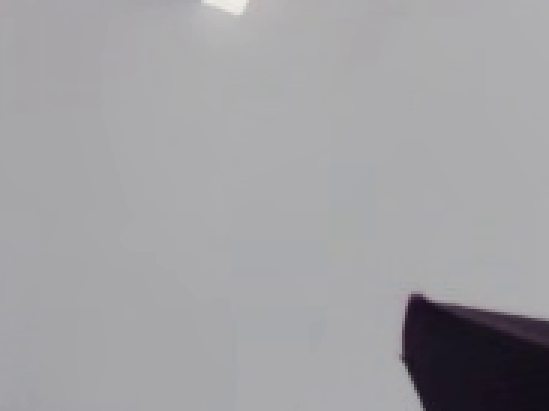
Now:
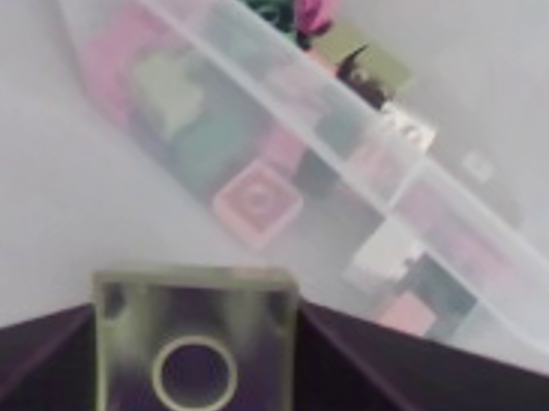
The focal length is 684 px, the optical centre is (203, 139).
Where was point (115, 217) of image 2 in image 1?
out of view
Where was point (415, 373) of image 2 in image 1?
on the gripper
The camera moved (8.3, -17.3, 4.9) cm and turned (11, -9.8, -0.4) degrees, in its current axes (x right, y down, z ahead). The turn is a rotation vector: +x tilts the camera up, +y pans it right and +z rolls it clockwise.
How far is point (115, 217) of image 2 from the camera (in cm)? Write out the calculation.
Same point in image 1: out of view, so can't triangulate
Depth ≈ 34.3 cm
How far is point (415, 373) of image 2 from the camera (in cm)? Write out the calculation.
Same point in image 1: it moves with the camera, so can't triangulate
Depth ≈ 6.5 cm
